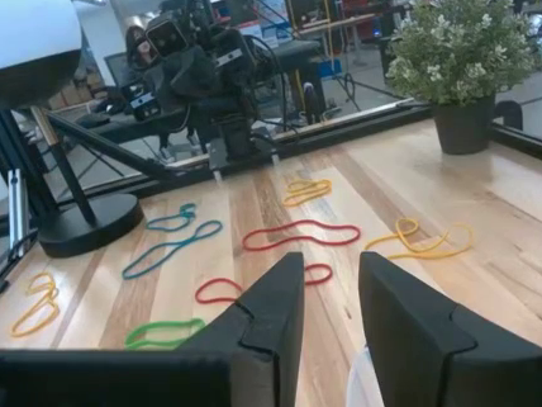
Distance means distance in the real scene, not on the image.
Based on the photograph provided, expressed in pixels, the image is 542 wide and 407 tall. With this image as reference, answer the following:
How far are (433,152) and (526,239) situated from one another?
260mm

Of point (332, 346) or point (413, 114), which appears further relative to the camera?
point (413, 114)

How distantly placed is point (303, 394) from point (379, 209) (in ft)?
0.872

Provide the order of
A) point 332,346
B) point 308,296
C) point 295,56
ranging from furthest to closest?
1. point 295,56
2. point 308,296
3. point 332,346

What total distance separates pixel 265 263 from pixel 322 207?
129mm

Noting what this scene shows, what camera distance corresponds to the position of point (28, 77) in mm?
515

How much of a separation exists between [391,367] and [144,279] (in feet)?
1.453

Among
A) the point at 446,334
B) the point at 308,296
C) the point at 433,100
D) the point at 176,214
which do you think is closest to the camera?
the point at 446,334

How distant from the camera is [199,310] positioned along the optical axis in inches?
15.91

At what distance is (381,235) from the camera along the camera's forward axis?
44.1 cm

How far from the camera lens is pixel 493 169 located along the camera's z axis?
1.676 ft

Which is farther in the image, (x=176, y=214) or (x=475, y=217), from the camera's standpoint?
(x=176, y=214)

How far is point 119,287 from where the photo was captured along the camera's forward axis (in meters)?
0.482

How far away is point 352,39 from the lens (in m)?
4.489

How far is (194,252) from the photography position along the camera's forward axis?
51.4 centimetres

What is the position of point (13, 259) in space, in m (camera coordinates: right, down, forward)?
(-0.386, 0.083, 0.635)

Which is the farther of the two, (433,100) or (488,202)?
(433,100)

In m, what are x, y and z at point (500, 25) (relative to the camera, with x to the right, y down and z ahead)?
(0.271, -0.209, 0.465)

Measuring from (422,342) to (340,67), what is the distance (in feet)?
15.789

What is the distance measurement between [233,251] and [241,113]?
11.94 inches

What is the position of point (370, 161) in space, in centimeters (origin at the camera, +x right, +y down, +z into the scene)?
(15.6, -6.6, 63.8)

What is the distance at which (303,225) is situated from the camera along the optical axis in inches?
19.98

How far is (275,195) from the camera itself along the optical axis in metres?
0.610
